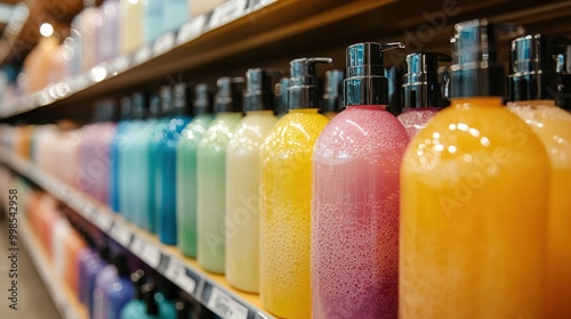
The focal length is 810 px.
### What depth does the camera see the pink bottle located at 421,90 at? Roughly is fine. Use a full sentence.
Seen from the camera, the pink bottle located at 421,90 lies at a depth of 659 millimetres.

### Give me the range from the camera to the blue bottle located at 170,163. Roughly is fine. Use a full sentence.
In camera coordinates, the blue bottle located at 170,163 has a depth of 975 millimetres.

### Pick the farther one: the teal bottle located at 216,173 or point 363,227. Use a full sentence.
In terms of distance to the camera, between the teal bottle located at 216,173 and point 363,227 the larger belongs to the teal bottle located at 216,173.

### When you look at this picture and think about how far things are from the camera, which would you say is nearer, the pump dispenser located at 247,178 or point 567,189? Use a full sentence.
Between the pump dispenser located at 247,178 and point 567,189, the one that comes first in depth is point 567,189.

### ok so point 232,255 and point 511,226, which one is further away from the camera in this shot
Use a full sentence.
Of point 232,255 and point 511,226, the one farther from the camera is point 232,255.

